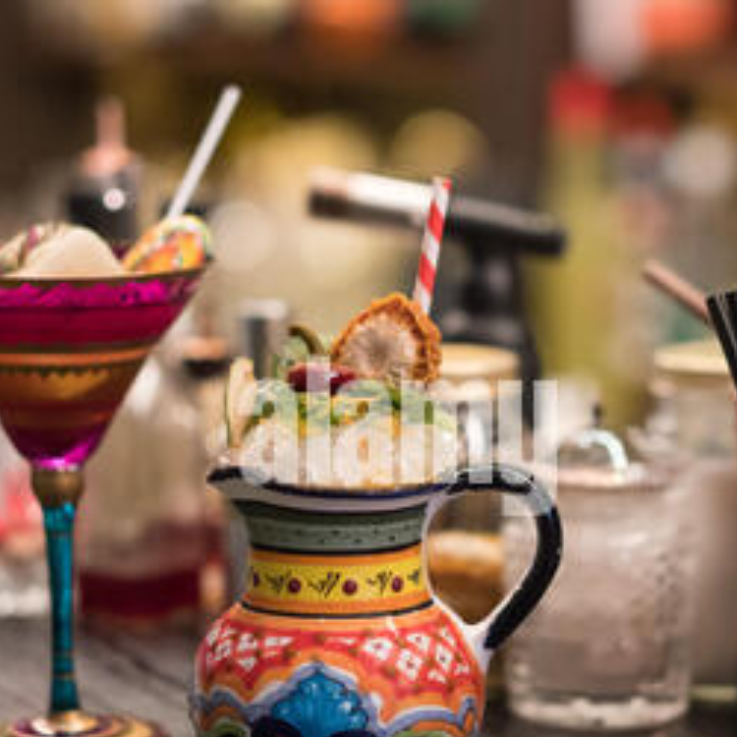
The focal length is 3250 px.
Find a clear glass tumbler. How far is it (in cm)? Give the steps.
Position in the image: (608, 608)
Endpoints: (591, 726), (629, 467)
Size in pixels = sqrt((629 - 591)**2 + (726 - 467)**2) = 262 px
Real size ~ 10.4 cm
Distance = focal length * real size / size in pixels = 3250 * 10.4 / 262 = 129.0 cm
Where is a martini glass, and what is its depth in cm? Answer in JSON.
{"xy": [54, 428], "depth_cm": 121.6}
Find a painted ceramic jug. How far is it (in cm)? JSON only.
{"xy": [352, 655], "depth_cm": 110.9}
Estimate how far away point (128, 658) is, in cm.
138.7
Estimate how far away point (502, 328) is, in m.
1.437
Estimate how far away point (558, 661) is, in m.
1.284
